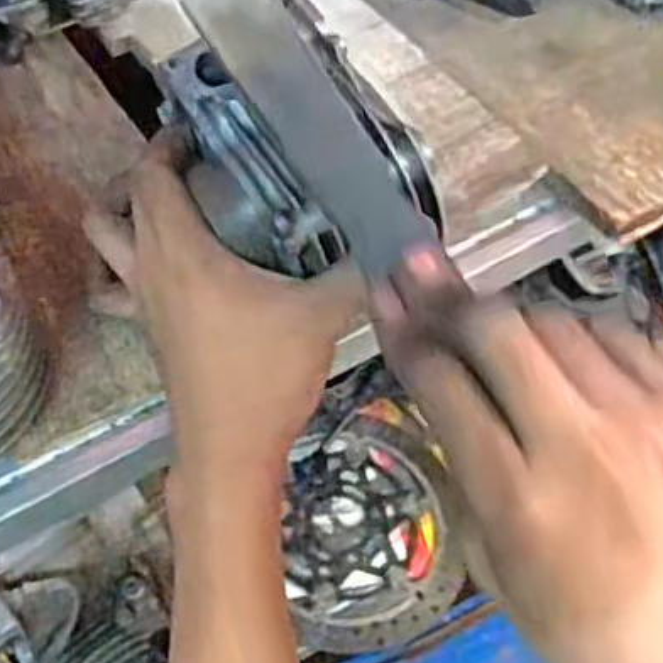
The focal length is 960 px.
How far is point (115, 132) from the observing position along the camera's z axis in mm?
545

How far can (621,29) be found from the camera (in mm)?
589

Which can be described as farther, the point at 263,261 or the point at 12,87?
the point at 12,87

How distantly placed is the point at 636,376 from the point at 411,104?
281 mm

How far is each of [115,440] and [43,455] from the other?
3.5 centimetres

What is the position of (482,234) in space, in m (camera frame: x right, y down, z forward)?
(0.077, -0.052, 0.520)

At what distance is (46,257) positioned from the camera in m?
0.489

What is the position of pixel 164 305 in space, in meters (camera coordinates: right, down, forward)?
(-0.072, -0.011, 0.407)

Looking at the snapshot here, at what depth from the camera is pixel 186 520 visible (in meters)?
0.405

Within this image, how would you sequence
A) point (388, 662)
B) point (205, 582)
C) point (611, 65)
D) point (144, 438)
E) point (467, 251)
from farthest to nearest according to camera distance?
point (388, 662) > point (611, 65) > point (467, 251) > point (144, 438) > point (205, 582)

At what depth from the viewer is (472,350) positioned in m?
0.299

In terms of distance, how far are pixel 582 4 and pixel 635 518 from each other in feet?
1.345

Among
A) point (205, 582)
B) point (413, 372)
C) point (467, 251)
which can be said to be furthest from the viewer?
point (467, 251)

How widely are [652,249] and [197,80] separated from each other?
83.2 cm

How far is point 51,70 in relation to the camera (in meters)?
0.569

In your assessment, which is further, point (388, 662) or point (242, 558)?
point (388, 662)

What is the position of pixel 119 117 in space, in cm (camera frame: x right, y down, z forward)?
(-12.6, -12.7, 55.1)

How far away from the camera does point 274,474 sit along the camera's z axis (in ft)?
1.338

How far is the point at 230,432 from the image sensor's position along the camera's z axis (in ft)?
1.327

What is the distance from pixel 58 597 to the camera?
76.6 cm

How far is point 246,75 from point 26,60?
26.5 cm

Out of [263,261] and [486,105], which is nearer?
[263,261]

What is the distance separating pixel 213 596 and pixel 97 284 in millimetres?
157
